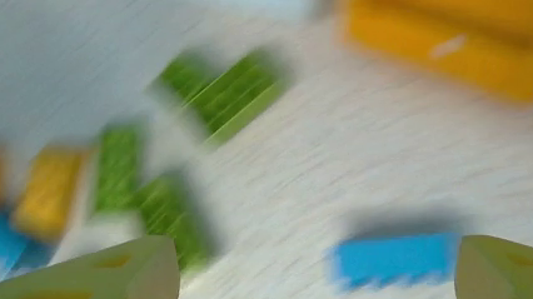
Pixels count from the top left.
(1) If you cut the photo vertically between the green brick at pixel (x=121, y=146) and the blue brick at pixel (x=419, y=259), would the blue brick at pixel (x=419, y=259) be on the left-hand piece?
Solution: No.
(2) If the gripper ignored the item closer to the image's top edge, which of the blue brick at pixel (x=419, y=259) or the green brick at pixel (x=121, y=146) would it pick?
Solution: The blue brick.
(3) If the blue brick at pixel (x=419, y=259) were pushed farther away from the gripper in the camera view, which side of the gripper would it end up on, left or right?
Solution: Right.
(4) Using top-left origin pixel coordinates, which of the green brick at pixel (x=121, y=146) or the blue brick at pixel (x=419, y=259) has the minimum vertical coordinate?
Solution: The green brick.
